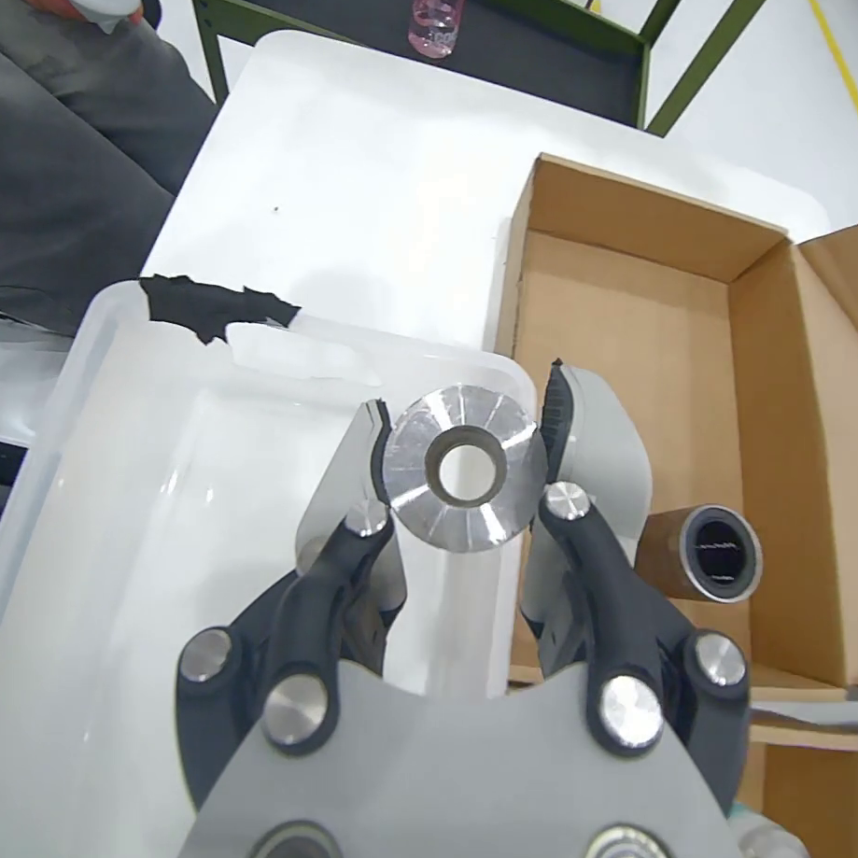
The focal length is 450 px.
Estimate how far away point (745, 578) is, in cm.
23.7
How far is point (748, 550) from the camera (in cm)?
24.3
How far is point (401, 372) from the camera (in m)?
0.232
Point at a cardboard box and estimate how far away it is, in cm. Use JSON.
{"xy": [766, 371], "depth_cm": 33.6}
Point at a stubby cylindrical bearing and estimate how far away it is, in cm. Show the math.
Location: (704, 553)
Edge pixels: (696, 599), (705, 506)
Size in pixels = sqrt((705 - 696)^2 + (599 - 506)^2) = 93 px
True size: about 4.9 cm
Distance = focal length * true size / size in pixels = 450 * 4.9 / 93 = 23.7 cm
